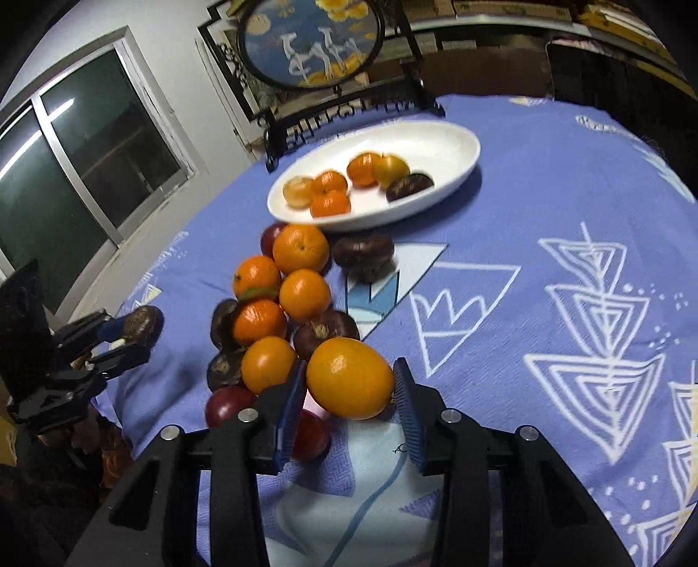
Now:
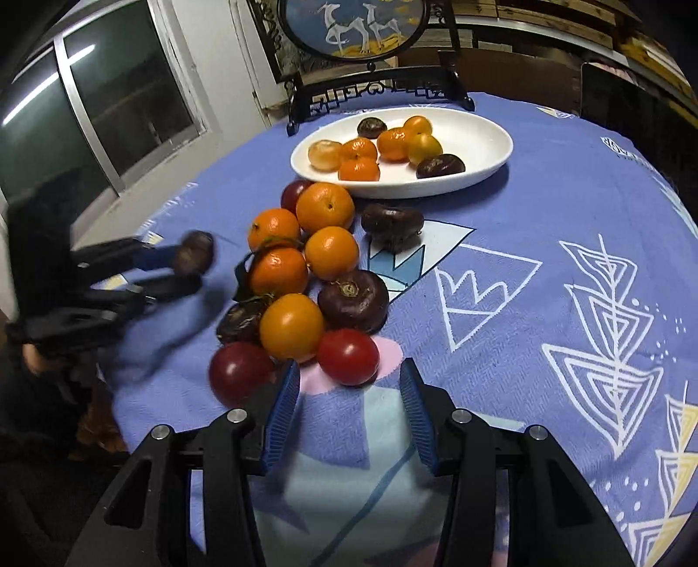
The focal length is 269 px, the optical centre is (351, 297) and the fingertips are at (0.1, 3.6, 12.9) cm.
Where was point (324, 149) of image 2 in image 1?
[297, 187]
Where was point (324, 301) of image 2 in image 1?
[298, 343]
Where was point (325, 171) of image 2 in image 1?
[300, 208]
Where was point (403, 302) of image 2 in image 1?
[380, 333]
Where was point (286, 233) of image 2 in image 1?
[265, 279]
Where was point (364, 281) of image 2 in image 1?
[334, 322]
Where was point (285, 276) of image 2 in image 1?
[262, 329]
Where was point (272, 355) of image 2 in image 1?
[257, 394]
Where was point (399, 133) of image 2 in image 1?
[366, 158]
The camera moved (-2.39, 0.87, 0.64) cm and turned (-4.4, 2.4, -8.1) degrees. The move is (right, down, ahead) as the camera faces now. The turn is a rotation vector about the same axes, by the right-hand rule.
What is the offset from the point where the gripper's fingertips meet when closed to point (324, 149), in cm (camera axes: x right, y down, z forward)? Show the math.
Match in image 1: (297, 187)
Lens distortion: large, but it has little effect on this depth
Corrected for the turn = (297, 187) rotated by (4.4, -2.4, 8.1) degrees = (301, 153)
Parallax in x = 301 − 324 = -23 px
Pixels from centre = 301 − 351 = -50 px
Depth = (focal length × move right − pixels from centre × move ahead) ÷ parallax = (269 × (-2.39) − (-50) × 0.64) ÷ (-23) = (-642.91 − (-32)) ÷ (-23) = -610.91 ÷ (-23) = 26.6 cm
Right of the camera ≈ -2.9 cm
Down from the camera ≈ -16.4 cm
Offset = (right, down, depth) − fingertips = (-2.9, -16.4, 26.6) − (0.1, 3.6, 12.9) = (-3.0, -20.0, 13.7) cm
If I closed now, would that point be between the fingertips? no
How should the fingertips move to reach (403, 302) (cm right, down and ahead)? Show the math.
Match in image 1: (380, 333)
Lens distortion: small
Corrected for the turn = (380, 333) rotated by (4.4, -2.4, 8.1) degrees = (365, 315)
Parallax in x = 365 − 403 = -38 px
Pixels from centre = 365 − 351 = 14 px
Depth = (focal length × move right − pixels from centre × move ahead) ÷ parallax = (269 × (-2.39) − 14 × 0.64) ÷ (-38) = (-642.91 − 8.96) ÷ (-38) = -651.87 ÷ (-38) = 17.2 cm
Right of the camera = (x − centre x) × depth ÷ focal length = (403 − 351) × 17.2 ÷ 269 = 3.3 cm
Down from the camera = (y − centre y) × depth ÷ focal length = (302 − 297) × 17.2 ÷ 269 = 0.3 cm
Offset = (right, down, depth) − fingertips = (3.3, 0.3, 17.2) − (0.1, 3.6, 12.9) = (3.2, -3.3, 4.3) cm
If I closed now, would that point be between the fingertips? no
